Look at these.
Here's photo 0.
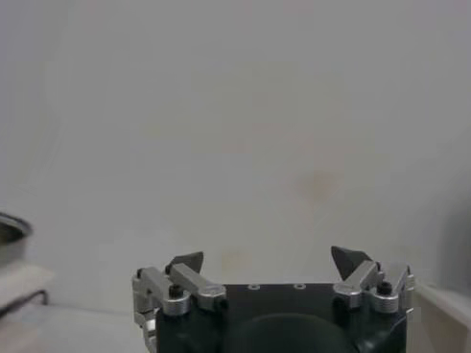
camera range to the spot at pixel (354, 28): 0.664 m
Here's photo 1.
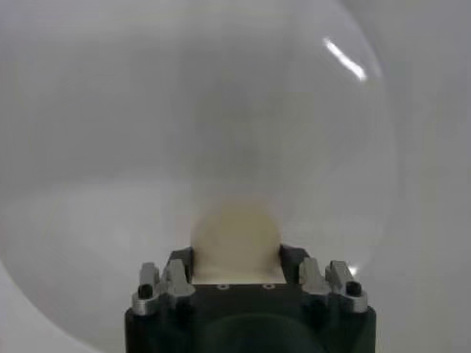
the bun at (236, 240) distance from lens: 0.224 m
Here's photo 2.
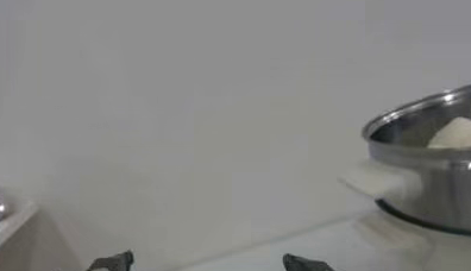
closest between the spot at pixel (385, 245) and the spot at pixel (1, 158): the spot at pixel (385, 245)
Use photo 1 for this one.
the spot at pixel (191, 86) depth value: 0.240 m
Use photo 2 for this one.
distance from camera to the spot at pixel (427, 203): 0.344 m
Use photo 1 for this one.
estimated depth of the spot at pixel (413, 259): 0.310 m
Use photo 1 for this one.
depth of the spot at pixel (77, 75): 0.217 m
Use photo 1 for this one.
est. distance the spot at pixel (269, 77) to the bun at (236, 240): 0.130 m
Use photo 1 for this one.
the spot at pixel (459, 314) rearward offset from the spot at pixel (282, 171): 0.071 m
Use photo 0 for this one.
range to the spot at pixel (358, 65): 0.661 m
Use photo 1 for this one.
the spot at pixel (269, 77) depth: 0.255 m
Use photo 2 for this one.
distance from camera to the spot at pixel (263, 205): 0.731 m
